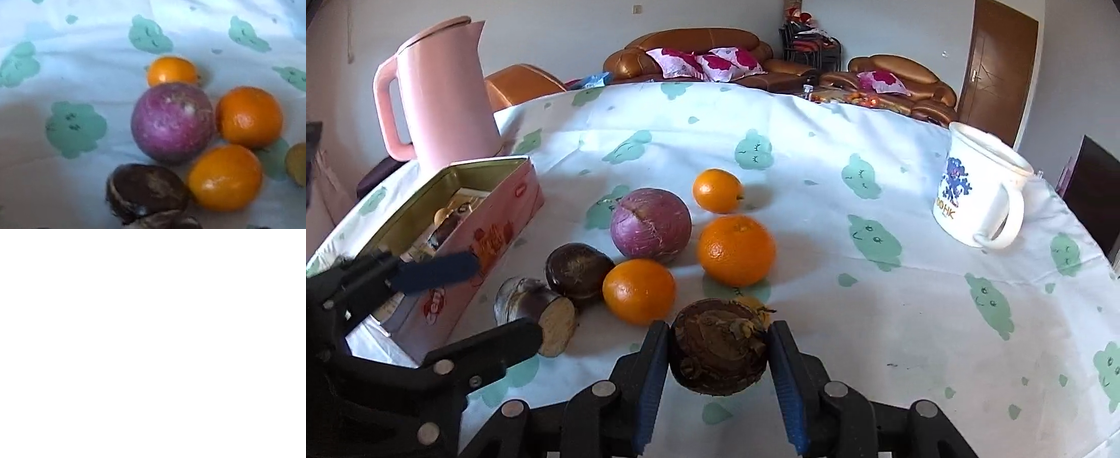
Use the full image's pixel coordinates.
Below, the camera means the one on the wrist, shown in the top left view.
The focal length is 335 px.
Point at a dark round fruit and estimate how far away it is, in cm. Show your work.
Pixel: (145, 187)
Opposite edges: (105, 199), (182, 181)
Span in pixels = √((182 - 105)² + (199 - 181)²) = 79 px
Actual span ≈ 4.0 cm
Distance from the camera = focal length × actual span / span in pixels = 335 × 4.0 / 79 = 17.0 cm
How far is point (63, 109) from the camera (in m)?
0.252
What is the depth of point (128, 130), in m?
0.235
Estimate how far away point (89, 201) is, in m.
0.185
